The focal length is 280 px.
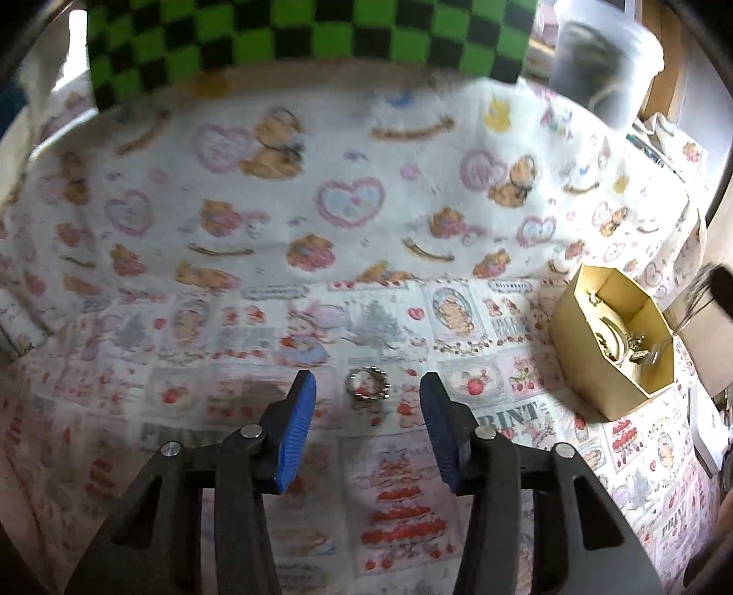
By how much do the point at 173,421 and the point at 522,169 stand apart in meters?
0.238

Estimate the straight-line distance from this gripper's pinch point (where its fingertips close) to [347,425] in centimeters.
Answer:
2.6

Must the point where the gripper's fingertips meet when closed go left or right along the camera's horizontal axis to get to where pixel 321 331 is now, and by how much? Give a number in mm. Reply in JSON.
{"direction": "left", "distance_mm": 25}

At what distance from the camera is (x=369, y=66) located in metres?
0.084

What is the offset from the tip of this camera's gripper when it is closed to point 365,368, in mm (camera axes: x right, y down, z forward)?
(1, -1, 21)

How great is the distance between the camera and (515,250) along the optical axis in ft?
0.597

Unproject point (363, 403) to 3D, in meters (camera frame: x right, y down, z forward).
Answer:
(-0.001, 0.051, 0.139)

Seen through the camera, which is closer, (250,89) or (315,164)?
(250,89)

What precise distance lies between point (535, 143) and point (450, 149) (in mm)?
53

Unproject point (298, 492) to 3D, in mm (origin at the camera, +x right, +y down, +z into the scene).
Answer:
(-30, 86, 106)

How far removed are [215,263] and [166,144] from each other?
83mm

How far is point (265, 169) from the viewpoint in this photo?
116 millimetres

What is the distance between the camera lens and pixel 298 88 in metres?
0.088

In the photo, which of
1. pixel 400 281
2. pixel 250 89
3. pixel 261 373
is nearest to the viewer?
pixel 250 89

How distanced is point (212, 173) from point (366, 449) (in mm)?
153

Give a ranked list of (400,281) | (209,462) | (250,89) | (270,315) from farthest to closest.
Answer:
1. (400,281)
2. (270,315)
3. (250,89)
4. (209,462)

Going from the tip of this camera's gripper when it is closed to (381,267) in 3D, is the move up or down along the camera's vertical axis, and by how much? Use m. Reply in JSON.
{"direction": "up", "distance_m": 0.060}

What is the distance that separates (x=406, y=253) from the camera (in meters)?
0.177

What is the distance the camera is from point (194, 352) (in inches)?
5.67

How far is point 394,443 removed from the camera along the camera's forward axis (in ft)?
0.416

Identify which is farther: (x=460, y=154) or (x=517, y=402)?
(x=517, y=402)

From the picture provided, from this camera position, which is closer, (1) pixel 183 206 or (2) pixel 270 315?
(1) pixel 183 206

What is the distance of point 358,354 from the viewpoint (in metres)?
0.156

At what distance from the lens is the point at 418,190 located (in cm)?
13.9

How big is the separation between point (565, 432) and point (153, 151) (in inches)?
10.82

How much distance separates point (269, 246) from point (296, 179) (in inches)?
1.86

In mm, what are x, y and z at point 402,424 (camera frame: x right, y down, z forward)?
(19, 60, 134)
